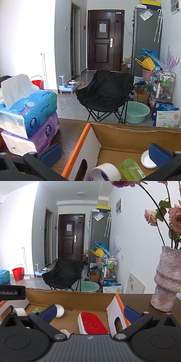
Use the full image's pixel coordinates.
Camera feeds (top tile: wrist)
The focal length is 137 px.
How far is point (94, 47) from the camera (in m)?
4.08
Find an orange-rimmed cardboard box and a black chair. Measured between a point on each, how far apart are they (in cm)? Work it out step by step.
Orange-rimmed cardboard box: at (153, 133), depth ≈ 27.3 cm
Black chair: at (104, 95), depth ≈ 150.9 cm
Difference in the image plane ≈ 25.2 cm
Depth difference = 150.9 - 27.3 = 123.6 cm
Distance = √(difference in the image plane² + depth difference²) = √(25.2² + 123.6²) = 126.1 cm
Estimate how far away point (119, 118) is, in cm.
161.6
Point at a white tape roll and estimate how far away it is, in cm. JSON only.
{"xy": [106, 173], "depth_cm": 19.3}
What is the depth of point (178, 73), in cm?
156.9
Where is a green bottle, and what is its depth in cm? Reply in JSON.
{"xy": [132, 171], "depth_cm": 22.2}
